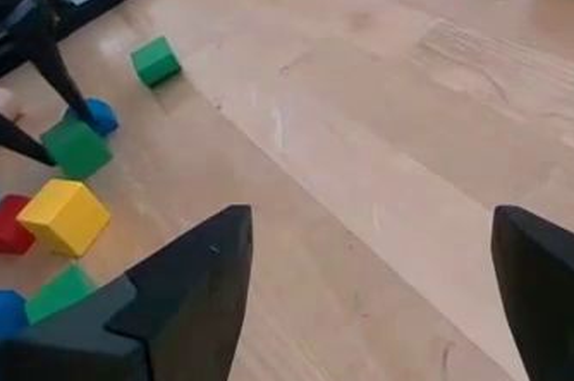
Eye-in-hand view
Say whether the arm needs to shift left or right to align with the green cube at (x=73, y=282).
left
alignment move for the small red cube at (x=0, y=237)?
left: 19.5 centimeters, then down: 11.6 centimeters
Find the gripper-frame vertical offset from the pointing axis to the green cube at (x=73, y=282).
down: 10.2 centimeters
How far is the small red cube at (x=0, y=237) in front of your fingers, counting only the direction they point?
18.3 centimeters
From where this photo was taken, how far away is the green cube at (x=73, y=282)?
25.9 centimeters
